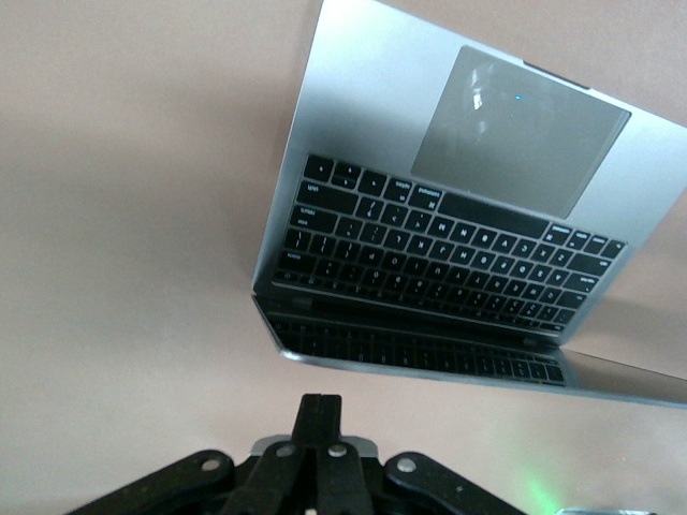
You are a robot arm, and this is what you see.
Estimate depth: pixel column 349, row 428. No need to be exact. -> Approximately 43 centimetres
What is the distance between the camera and pixel column 544, row 268? No need to be exact. -> Approximately 35 centimetres
which is deeper pixel column 64, row 133 or pixel column 165, row 397 -> Pixel column 165, row 397
Is pixel column 10, row 295 more remote from the camera than pixel column 361, row 78? Reply YES or NO. -> YES
i need the depth for pixel column 436, row 346
No need to be exact. -> Approximately 30 centimetres
Pixel column 64, row 133 from pixel column 544, row 268, distance? No need to be exact. -> Approximately 36 centimetres
